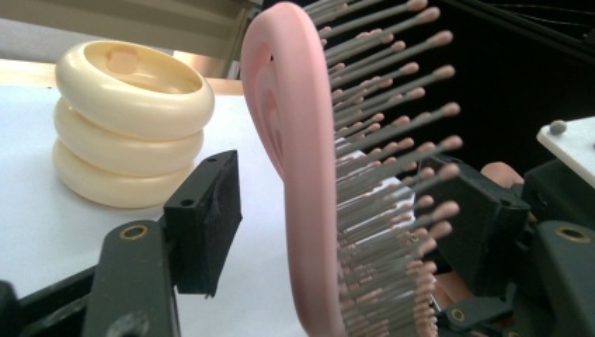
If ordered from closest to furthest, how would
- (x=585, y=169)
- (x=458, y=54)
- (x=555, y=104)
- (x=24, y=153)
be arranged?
(x=585, y=169) → (x=24, y=153) → (x=555, y=104) → (x=458, y=54)

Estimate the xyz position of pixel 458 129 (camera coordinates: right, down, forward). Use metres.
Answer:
(0.555, -0.134, 1.047)

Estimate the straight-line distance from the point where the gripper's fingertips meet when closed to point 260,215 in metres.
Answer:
0.196

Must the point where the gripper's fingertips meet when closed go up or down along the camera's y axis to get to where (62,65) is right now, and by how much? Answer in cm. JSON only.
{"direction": "up", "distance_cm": 6.7}

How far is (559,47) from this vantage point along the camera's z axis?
2.777ft

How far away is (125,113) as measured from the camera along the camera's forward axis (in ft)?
0.615

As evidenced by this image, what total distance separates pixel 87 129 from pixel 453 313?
23.4 centimetres

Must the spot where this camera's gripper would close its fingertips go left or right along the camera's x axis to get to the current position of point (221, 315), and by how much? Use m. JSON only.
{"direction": "left", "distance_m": 0.061}

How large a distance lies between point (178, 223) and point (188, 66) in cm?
21.1

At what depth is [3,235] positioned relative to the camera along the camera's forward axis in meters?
0.185

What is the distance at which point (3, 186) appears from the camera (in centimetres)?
21.0

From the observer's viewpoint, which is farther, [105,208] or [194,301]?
[105,208]

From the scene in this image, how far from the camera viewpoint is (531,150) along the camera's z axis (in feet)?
3.081

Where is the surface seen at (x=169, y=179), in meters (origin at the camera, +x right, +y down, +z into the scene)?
(-0.101, 0.008, 0.240)

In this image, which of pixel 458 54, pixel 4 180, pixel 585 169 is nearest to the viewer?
pixel 585 169

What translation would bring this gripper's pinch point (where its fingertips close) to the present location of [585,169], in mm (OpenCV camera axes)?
(98, -2, 1)

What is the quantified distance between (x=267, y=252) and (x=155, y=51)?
191 mm

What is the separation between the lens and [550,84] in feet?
2.875

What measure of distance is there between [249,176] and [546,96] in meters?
0.984

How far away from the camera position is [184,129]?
21.4 cm

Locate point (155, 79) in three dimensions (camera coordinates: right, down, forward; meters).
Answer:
(-0.120, -0.076, 0.256)

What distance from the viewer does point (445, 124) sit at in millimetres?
1068

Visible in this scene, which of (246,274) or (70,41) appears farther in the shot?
(70,41)

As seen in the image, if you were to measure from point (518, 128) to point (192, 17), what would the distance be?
4.964 feet

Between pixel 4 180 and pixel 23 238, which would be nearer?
pixel 23 238

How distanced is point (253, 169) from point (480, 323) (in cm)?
26.7

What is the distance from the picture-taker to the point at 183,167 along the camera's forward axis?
244mm
